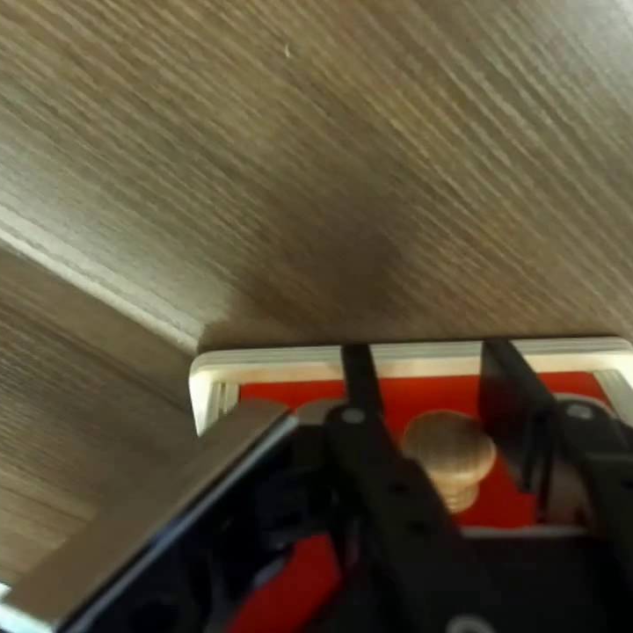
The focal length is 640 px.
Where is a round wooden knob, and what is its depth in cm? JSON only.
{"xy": [448, 442], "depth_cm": 17.1}
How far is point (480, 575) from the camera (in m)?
0.08
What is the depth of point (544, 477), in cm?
12.8
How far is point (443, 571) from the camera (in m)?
0.08
